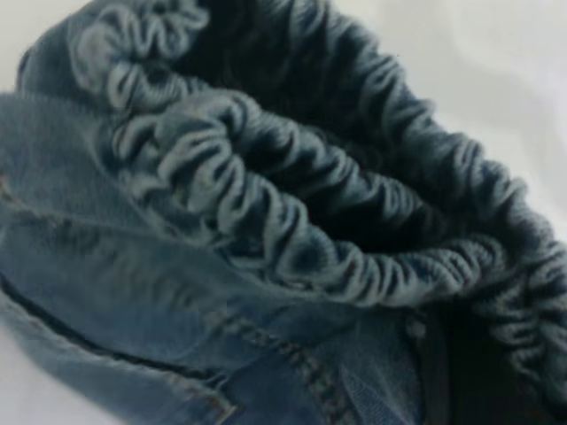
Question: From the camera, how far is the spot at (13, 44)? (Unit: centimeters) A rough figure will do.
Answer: It's roughly 28 centimeters from the lens.

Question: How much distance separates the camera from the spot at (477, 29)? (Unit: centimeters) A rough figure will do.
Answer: It's roughly 53 centimeters from the lens.

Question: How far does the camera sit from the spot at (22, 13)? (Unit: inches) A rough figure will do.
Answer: I'd say 11 inches.

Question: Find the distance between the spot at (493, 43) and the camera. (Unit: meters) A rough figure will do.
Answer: I'd say 0.54 meters.

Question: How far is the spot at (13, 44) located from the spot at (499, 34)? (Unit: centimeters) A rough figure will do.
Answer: The distance is about 45 centimeters.

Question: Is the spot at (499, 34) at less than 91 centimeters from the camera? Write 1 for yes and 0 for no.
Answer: 1

